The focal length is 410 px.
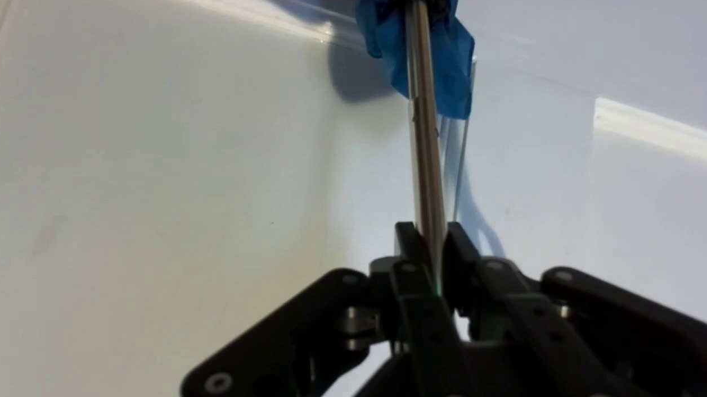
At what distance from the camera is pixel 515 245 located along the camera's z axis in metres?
0.28

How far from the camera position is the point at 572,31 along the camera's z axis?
0.30m

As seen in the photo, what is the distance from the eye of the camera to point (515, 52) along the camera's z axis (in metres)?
0.29

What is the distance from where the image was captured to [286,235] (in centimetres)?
25.2

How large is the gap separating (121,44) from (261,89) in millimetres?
83

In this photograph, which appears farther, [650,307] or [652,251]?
[652,251]

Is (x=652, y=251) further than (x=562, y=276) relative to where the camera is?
Yes

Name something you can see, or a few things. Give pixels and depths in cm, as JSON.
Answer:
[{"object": "blue folded umbrella", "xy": [423, 121], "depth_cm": 16.9}]

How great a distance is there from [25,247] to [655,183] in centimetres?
41.9

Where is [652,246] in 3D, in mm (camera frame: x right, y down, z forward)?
(223, 36, 307)

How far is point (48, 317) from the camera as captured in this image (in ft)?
0.73

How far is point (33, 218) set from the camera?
22.3 centimetres

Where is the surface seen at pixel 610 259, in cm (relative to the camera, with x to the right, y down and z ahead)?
(18.5, 4.4, 29.6)

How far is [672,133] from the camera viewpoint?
1.053ft

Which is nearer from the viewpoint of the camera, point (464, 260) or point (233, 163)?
point (464, 260)

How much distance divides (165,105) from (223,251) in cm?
9.2

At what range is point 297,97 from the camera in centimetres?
26.2
